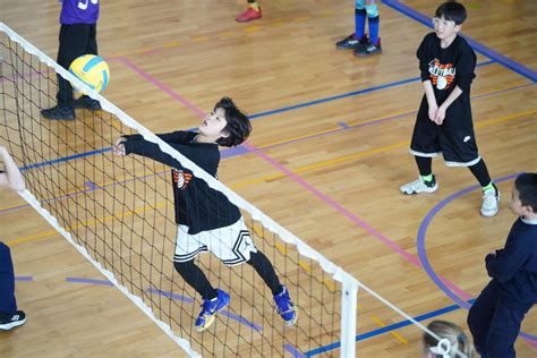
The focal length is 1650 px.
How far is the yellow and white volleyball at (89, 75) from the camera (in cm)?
1169.7
